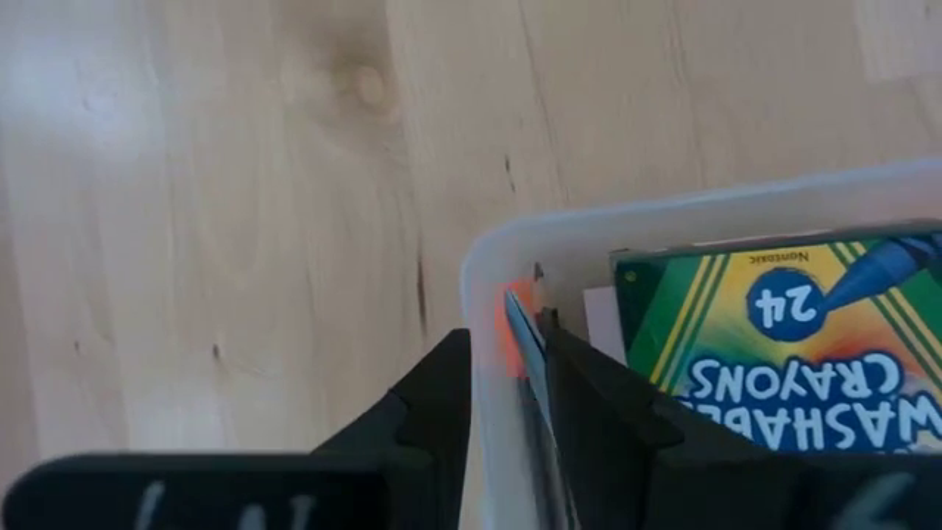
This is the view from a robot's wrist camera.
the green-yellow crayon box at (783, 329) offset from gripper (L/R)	5.9 cm right
